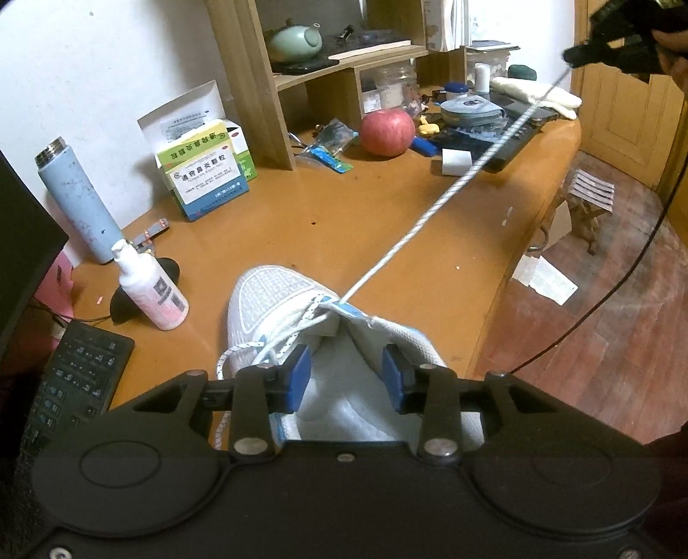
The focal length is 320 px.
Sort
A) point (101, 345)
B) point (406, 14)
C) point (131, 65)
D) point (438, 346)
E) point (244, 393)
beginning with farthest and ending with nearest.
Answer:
1. point (406, 14)
2. point (131, 65)
3. point (101, 345)
4. point (438, 346)
5. point (244, 393)

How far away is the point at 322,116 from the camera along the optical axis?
0.573m

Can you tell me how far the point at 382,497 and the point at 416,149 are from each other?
49.6 cm

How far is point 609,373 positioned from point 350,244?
1190 millimetres

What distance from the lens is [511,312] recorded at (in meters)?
1.126

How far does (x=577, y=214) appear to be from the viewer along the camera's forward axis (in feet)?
4.016

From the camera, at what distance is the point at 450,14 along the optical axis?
44.1 cm

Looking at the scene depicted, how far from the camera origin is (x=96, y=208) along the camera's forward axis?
1.204 ft

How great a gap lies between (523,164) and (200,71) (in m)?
0.561

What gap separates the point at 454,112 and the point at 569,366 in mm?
1005

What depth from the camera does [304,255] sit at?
350 mm

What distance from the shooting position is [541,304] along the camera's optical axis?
1.119 metres

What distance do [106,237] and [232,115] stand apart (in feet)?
1.041

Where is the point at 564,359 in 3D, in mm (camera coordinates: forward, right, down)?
(959, 812, 301)

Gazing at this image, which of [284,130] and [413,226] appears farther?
[284,130]

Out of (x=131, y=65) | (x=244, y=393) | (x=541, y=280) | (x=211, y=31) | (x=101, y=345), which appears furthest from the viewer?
(x=541, y=280)

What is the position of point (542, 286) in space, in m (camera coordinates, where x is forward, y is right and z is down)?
(1.167, 0.827, 0.034)

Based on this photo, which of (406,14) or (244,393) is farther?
(406,14)

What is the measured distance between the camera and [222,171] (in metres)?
0.416

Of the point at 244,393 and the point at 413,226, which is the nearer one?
the point at 244,393

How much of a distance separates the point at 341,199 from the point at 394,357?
1.047 ft

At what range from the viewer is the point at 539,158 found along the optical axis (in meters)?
0.421

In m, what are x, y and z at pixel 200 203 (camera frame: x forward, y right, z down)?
(0.423, -0.212, -0.108)
